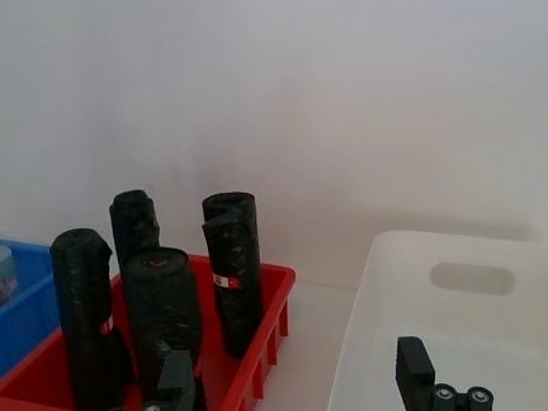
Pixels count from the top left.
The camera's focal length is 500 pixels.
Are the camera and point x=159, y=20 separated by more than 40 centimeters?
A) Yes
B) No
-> A) Yes
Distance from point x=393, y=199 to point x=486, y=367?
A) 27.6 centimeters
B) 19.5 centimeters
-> B) 19.5 centimeters
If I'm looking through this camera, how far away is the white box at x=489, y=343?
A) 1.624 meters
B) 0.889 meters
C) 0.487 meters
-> C) 0.487 meters
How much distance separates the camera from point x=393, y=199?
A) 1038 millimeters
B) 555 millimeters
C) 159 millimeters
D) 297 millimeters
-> B) 555 millimeters
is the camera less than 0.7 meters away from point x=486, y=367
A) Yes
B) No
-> A) Yes
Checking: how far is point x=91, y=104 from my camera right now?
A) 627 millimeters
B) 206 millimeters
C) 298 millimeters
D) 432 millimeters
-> A) 627 millimeters
